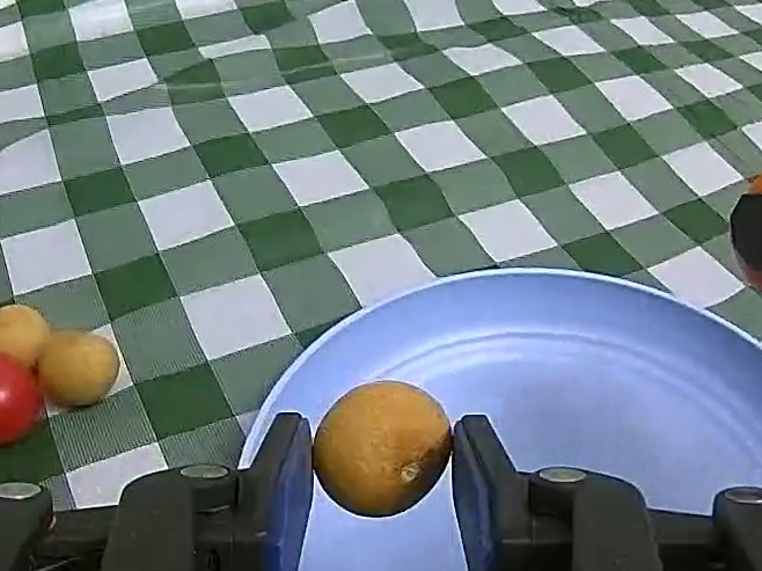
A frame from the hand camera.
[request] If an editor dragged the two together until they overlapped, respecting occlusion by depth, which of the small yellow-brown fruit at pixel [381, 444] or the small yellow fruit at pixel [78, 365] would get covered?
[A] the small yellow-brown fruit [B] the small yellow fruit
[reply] B
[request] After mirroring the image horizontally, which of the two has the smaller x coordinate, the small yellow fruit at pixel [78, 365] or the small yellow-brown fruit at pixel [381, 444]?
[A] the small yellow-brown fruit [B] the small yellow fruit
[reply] A
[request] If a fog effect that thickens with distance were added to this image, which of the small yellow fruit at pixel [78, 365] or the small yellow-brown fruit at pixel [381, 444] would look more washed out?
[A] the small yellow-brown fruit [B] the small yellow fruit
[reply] B
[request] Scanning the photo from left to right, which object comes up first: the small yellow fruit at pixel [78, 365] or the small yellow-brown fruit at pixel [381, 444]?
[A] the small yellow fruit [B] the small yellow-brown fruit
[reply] A
